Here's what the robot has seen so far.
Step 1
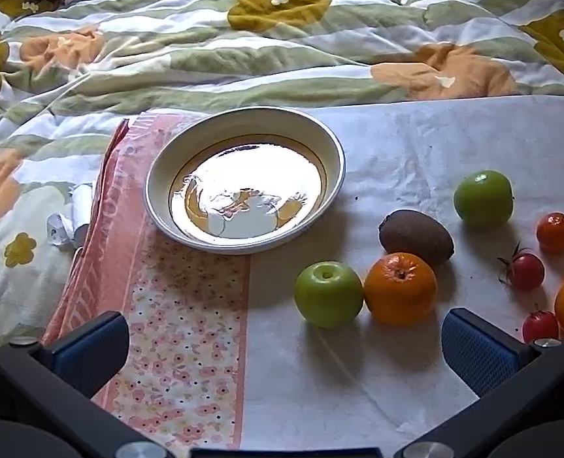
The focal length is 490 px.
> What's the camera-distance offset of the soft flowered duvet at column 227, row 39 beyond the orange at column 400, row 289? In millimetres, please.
~689 millimetres
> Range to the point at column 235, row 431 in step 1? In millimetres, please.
~342 millimetres
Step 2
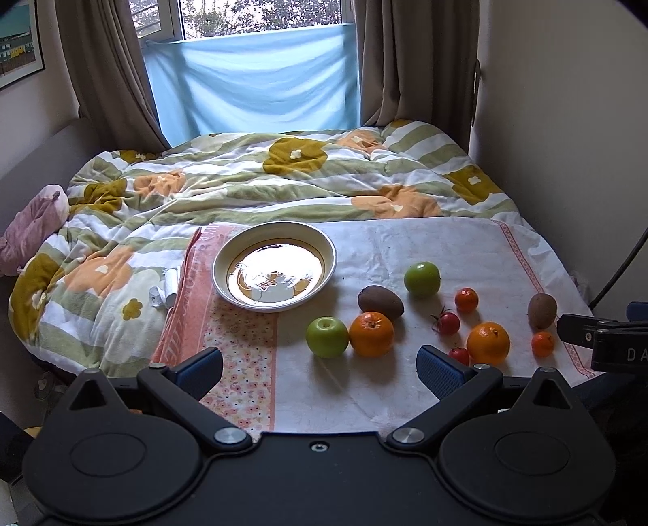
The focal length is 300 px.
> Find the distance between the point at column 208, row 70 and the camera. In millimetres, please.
~1262 millimetres
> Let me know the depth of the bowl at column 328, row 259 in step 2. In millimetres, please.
~479 millimetres
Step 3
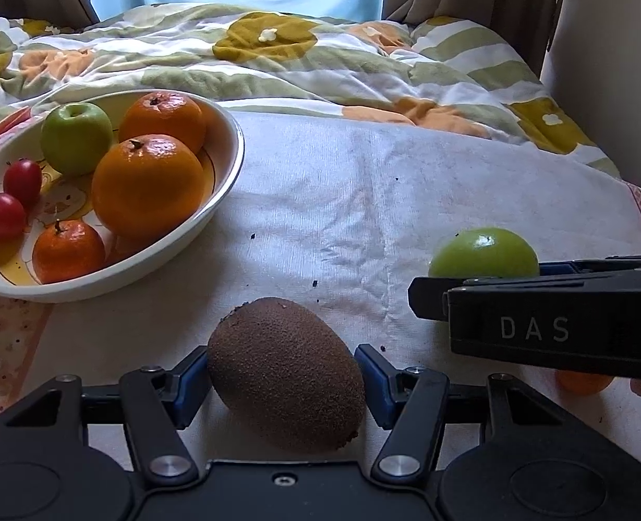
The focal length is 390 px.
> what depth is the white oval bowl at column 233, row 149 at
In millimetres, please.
~215 millimetres
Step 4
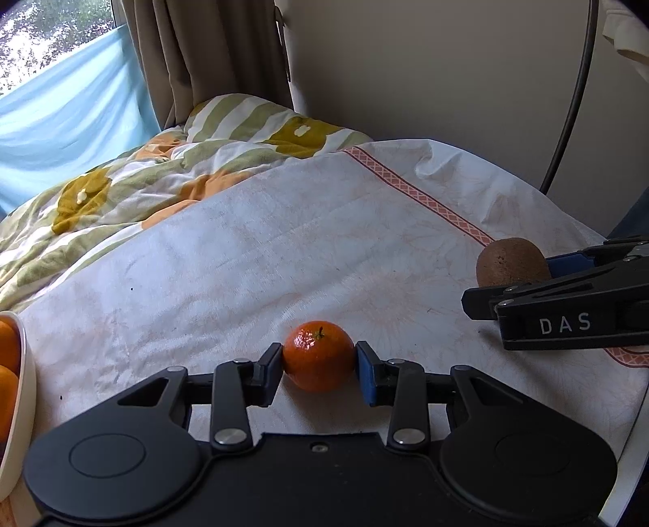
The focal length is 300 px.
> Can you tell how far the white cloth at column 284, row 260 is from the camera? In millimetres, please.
~227 millimetres
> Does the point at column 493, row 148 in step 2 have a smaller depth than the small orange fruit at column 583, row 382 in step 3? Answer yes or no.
No
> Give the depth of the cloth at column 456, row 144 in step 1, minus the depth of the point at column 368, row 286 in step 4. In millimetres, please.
305 millimetres
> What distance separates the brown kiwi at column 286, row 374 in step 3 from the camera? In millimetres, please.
~116 millimetres
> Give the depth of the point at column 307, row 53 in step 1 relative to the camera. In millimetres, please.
~970 millimetres
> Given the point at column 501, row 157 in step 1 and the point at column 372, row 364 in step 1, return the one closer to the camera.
The point at column 372, row 364 in step 1
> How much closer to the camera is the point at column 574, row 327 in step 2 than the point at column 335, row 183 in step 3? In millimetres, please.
115 millimetres
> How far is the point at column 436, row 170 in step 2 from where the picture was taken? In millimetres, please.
~1114 millimetres
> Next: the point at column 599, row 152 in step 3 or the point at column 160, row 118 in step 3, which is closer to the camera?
The point at column 160, row 118 in step 3
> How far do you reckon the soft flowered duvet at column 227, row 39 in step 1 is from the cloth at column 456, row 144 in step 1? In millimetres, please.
~710 millimetres
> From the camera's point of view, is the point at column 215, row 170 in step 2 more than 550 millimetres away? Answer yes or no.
Yes
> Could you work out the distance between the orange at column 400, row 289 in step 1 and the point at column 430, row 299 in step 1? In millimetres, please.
~27 millimetres
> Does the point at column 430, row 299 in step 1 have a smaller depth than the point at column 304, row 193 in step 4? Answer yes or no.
No
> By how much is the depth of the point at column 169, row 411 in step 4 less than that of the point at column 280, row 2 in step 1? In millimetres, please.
1005 millimetres
